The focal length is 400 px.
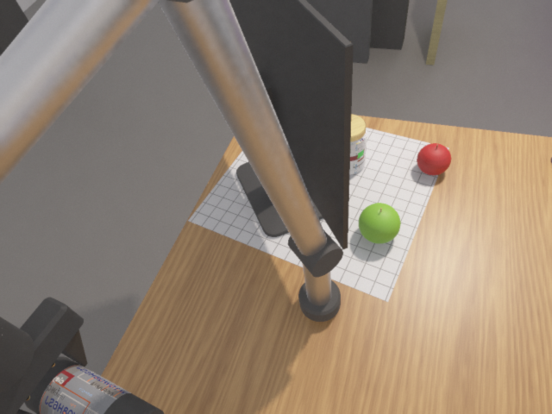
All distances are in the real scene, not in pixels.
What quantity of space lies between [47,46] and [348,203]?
0.38 metres

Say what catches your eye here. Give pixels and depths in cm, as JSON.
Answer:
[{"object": "monitor", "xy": [303, 104], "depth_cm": 52.4}]

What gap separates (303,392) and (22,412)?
1.236 ft

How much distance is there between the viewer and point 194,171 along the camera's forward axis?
6.240ft

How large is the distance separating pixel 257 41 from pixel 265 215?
1.120 feet

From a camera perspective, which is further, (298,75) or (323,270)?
(323,270)

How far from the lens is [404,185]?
33.26 inches

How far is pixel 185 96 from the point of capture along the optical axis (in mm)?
2280

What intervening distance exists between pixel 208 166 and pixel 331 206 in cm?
140.2

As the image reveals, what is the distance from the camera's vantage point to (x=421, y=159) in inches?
32.49

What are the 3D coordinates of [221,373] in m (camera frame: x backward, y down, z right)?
(-0.655, 0.270, -0.089)

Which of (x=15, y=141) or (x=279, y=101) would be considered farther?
(x=279, y=101)

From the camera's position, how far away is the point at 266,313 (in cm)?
71.0

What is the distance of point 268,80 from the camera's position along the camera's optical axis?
0.65 m

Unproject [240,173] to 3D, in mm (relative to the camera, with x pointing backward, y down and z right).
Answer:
(-911, -75, -81)

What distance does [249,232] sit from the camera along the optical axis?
32.32 inches

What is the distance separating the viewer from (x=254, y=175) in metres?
0.90

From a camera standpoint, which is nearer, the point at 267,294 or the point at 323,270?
the point at 323,270
